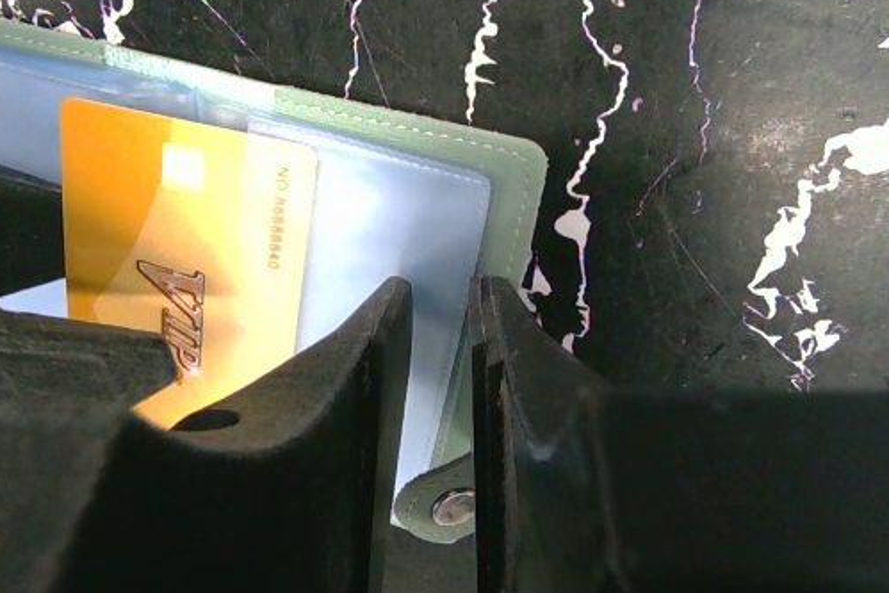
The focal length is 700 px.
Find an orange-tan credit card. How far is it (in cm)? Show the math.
Position in the image: (184, 212)
Endpoints: (66, 256), (301, 285)
Size in the image = sqrt((301 - 66)^2 + (285 - 256)^2) = 237 px
Real size ≈ 5.5 cm
Depth = focal length * real size / size in the image = 700 * 5.5 / 237 = 16.2 cm
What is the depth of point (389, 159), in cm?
14.5
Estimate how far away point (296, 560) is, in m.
0.059
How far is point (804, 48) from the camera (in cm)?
12.1
